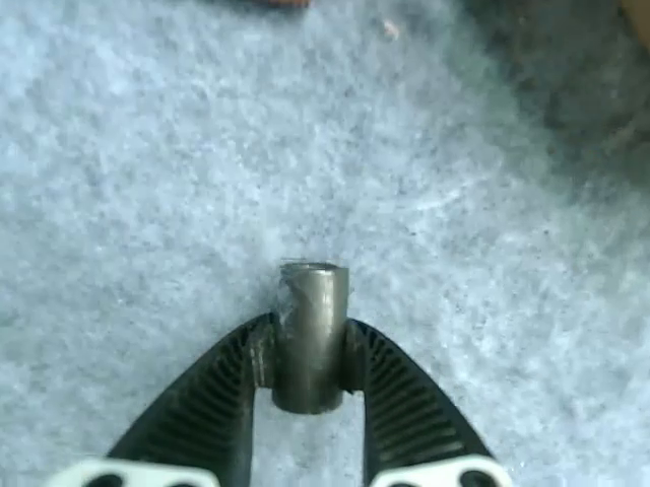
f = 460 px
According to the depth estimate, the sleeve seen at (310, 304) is 4 inches from the camera.
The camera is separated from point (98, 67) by 4 inches.
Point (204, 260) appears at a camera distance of 5 inches.
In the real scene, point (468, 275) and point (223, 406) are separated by 3 inches, point to point.
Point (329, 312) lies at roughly 4 inches from the camera.
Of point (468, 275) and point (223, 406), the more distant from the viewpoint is point (468, 275).
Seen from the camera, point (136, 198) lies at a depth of 4 inches.
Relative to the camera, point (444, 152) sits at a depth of 4 inches.
